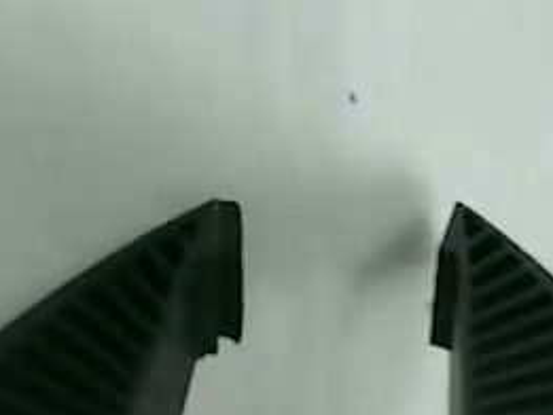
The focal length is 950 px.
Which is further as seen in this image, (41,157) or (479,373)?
(41,157)

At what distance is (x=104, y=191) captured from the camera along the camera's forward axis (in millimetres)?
123

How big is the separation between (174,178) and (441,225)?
0.036m

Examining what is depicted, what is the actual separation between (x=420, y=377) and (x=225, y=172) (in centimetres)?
3.9

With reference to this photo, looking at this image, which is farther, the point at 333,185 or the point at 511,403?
the point at 333,185

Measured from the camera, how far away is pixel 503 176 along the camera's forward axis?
0.127 m

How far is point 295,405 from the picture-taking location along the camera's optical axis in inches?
5.20

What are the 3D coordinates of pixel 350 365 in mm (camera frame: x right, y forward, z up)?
(10, 132, -21)

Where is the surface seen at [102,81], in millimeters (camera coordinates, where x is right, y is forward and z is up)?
(-22, 119, 16)

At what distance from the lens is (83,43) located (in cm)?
11.8

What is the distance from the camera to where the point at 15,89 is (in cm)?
11.8

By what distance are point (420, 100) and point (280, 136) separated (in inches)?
0.74

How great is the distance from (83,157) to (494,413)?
5.9 centimetres

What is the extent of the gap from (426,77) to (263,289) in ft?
0.115

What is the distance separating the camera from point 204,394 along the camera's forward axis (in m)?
0.130

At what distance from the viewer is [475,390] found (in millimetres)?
96

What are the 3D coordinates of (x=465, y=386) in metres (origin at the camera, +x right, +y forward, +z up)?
(0.019, 0.097, -0.017)

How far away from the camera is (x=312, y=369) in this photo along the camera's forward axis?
13.1 cm

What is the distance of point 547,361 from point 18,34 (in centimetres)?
7.2

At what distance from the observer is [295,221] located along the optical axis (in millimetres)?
126
